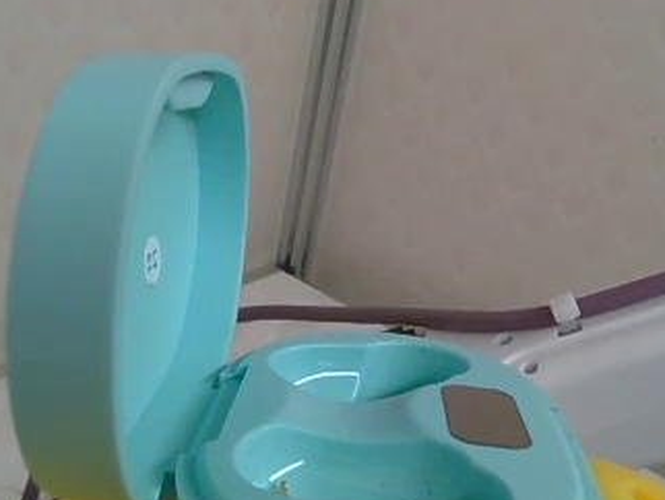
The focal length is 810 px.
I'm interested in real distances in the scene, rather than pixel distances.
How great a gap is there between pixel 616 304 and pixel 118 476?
0.738 ft

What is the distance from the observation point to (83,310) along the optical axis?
67mm

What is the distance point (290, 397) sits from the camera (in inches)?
3.66

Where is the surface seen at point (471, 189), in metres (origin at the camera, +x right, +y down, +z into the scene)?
(0.150, -0.065, 0.860)

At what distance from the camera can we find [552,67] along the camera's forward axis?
30.54 inches

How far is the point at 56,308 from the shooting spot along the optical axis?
2.67 inches

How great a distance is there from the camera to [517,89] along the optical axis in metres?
0.803

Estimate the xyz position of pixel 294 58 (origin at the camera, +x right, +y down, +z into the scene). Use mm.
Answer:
(-41, -208, 886)

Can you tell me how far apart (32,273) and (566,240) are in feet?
2.574

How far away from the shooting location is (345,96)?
928 millimetres

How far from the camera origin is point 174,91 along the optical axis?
81 mm

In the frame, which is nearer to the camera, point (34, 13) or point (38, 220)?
point (38, 220)

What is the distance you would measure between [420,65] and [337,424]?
812mm

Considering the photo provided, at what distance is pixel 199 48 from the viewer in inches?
30.13

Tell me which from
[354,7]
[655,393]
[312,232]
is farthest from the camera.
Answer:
[312,232]

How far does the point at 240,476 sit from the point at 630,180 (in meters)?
0.742

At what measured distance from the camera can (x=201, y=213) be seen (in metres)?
0.111

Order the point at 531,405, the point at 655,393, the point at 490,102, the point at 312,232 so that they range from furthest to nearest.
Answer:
1. the point at 312,232
2. the point at 490,102
3. the point at 655,393
4. the point at 531,405

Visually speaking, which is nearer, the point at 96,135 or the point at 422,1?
the point at 96,135

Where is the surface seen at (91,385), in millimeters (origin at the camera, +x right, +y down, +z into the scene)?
(-20, 11, 69)

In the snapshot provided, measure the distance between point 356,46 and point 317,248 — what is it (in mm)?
254

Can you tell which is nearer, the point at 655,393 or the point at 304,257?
the point at 655,393

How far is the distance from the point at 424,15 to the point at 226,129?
784 millimetres
